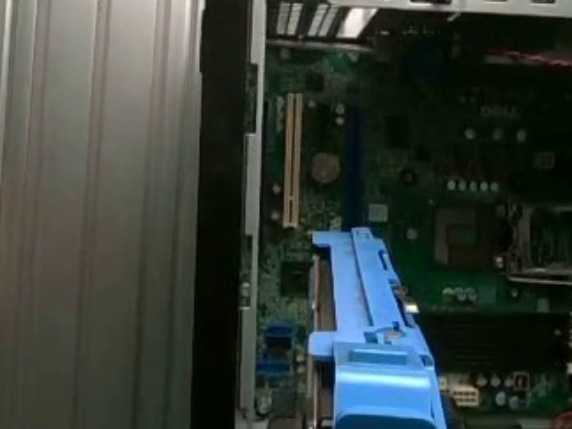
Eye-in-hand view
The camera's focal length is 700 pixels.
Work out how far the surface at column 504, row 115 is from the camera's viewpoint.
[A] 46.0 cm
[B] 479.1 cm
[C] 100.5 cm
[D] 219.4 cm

[A] 46.0 cm

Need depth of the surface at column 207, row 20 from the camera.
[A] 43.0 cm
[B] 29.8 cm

[B] 29.8 cm

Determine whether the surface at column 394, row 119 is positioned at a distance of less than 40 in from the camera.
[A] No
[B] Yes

[B] Yes

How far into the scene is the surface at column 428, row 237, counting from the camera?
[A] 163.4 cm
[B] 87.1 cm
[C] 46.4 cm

[C] 46.4 cm

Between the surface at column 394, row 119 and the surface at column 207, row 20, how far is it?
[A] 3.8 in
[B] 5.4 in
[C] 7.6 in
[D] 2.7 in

[C] 7.6 in

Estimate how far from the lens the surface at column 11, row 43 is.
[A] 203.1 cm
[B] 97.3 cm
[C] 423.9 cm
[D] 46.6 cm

[D] 46.6 cm

